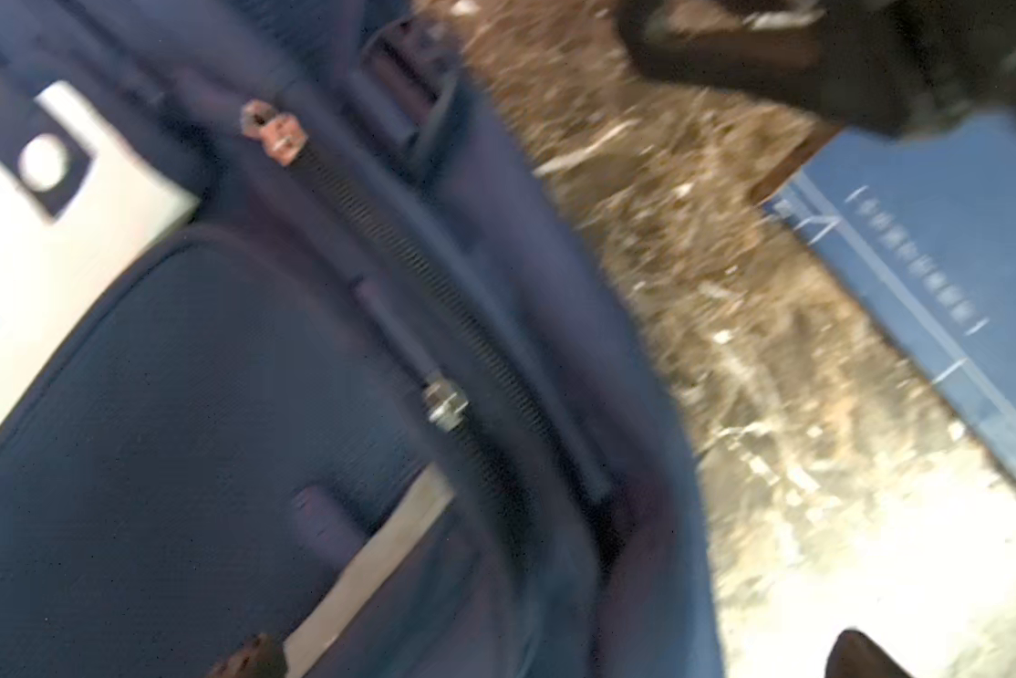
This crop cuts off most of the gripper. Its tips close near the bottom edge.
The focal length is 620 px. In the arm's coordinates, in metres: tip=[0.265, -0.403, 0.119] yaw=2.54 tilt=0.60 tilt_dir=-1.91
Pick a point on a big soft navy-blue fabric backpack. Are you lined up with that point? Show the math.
Big soft navy-blue fabric backpack: pixel (169, 358)
Where the gripper would land if lowered vertically: (594, 558)
Gap right in the picture ~ -0.114 m
Gap up in the picture ~ 0.048 m
Picture right, in the arm's axes = (cos(yaw), sin(yaw)) = (cos(2.54), sin(2.54)) = (-0.824, 0.566)
Picture up, in the arm's axes = (-sin(yaw), cos(yaw)) = (-0.566, -0.824)
Move = gap right * picture right + gap up * picture up = -0.114 * (-0.824, 0.566) + 0.048 * (-0.566, -0.824) = (0.067, -0.104) m
Goal = tip + move = (0.265, -0.403) + (0.067, -0.104) = (0.332, -0.507) m
Length of the move = sqrt(0.067**2 + (-0.104)**2) = 0.124 m
Lined up (within 0.02 m)? 0.124 >= 0.02, so no
